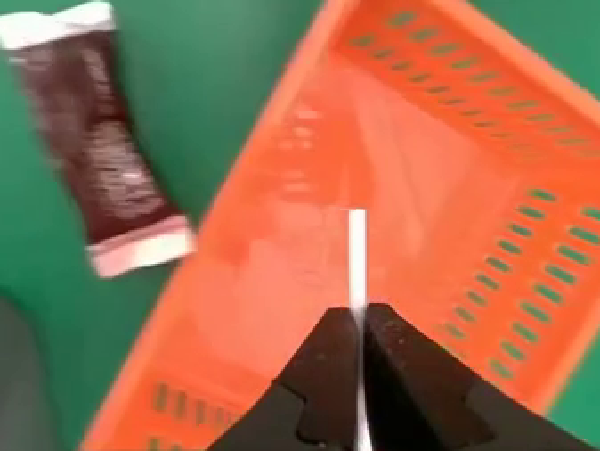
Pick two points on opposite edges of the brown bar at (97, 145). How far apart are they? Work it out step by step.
Physical span: about 7.6 cm
Edges: (50, 14), (141, 267)
Span in the image = sqrt((141 - 50)^2 + (267 - 14)^2) = 269 px
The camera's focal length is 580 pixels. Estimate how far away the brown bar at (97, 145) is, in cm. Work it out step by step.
Distance from the camera = focal length * physical span / span in the image = 580 * 7.6 / 269 = 16.4 cm
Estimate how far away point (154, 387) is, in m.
0.20
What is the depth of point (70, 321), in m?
0.19
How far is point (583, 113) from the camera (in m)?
0.15
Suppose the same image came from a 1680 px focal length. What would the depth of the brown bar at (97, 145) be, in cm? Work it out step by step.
Distance from the camera = focal length * physical span / span in the image = 1680 * 7.6 / 269 = 47.5 cm
